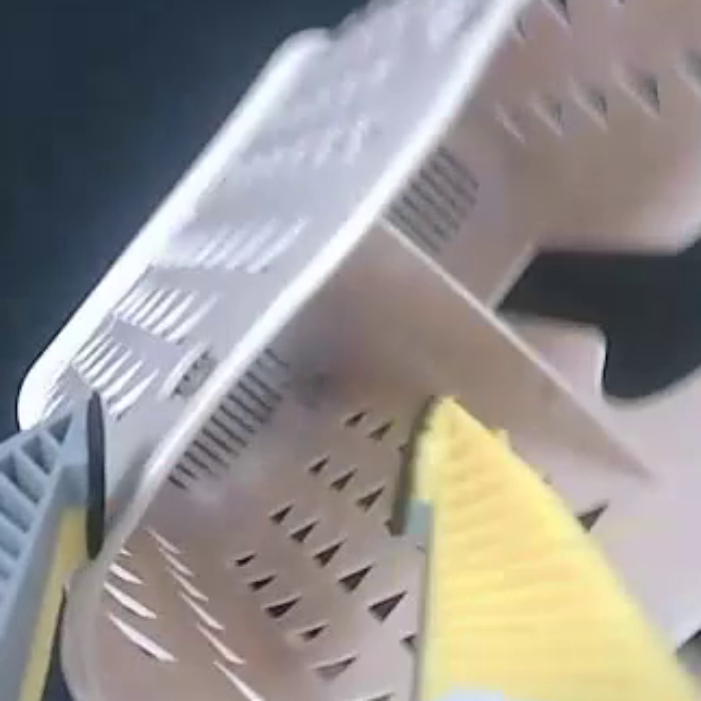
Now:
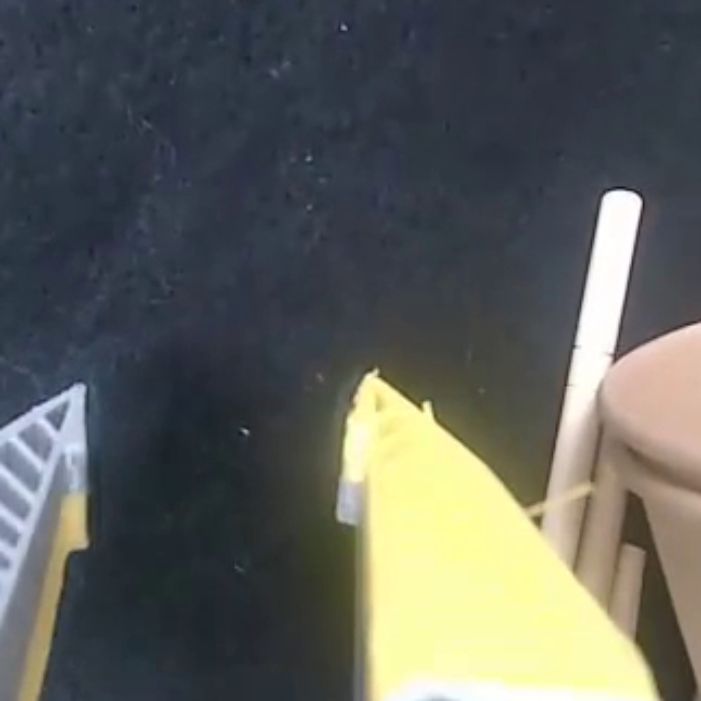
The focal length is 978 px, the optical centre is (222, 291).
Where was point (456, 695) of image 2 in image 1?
on the gripper
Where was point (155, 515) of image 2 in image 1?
out of view
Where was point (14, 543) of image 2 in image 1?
on the gripper
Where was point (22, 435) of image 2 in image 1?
on the gripper
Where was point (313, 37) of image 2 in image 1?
out of view
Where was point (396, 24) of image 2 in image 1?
out of view
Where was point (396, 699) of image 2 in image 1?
on the gripper
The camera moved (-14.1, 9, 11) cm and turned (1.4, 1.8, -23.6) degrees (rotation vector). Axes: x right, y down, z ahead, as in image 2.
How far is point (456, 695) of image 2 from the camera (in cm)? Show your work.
Match in image 1: it moves with the camera, so can't triangulate
Depth ≈ 8.0 cm
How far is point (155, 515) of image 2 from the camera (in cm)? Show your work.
Match in image 1: out of view, so can't triangulate
Depth ≈ 15.1 cm
